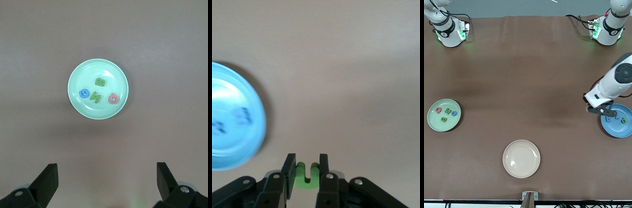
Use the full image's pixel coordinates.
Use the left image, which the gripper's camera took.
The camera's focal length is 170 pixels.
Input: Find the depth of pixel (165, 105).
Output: It's 55.9 centimetres away.
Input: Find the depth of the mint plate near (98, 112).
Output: It's 57.7 centimetres away.
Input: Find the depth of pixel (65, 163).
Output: It's 63.5 centimetres away.
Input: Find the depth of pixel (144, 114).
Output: It's 57.2 centimetres away.
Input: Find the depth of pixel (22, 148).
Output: It's 64.3 centimetres away.
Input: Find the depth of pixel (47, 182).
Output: It's 13.2 centimetres away.
